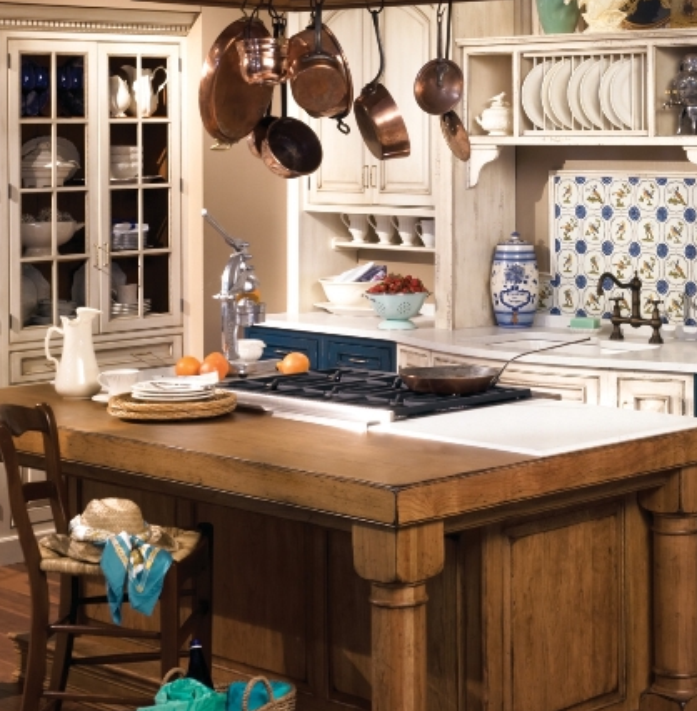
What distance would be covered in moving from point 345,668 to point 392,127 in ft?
4.67

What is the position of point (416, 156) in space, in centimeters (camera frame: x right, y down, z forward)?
(28, -82, 700)

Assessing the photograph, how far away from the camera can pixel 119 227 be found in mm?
7233

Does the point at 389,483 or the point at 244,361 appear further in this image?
the point at 244,361

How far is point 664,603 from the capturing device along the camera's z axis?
14.5 ft

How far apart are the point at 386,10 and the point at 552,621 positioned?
145 inches

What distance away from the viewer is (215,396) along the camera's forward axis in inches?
185

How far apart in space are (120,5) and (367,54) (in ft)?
3.43

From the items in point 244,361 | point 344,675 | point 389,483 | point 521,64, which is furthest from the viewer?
point 521,64

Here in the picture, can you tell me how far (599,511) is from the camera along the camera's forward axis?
433 centimetres

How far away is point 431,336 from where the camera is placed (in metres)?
6.74

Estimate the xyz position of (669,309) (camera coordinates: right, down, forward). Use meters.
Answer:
(1.26, -0.18, 6.62)

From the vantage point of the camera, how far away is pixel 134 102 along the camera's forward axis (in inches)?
285

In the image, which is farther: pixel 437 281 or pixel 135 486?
pixel 437 281

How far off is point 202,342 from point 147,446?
3301mm

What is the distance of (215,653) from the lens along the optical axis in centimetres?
477

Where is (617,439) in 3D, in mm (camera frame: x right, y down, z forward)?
(663, 207, 4168)

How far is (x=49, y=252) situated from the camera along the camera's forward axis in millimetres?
6994

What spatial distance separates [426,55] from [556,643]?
11.0 feet

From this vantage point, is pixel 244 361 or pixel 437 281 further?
pixel 437 281

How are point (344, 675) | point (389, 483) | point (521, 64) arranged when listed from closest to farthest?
point (389, 483) → point (344, 675) → point (521, 64)

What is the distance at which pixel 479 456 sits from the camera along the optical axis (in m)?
4.01

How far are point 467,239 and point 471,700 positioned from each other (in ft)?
10.2
